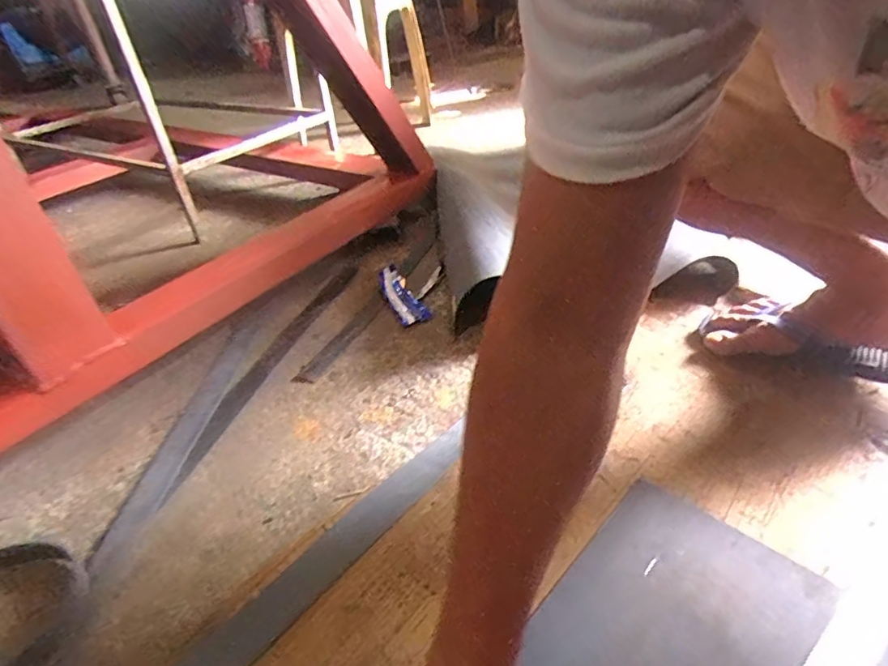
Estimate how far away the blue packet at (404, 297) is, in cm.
91.1
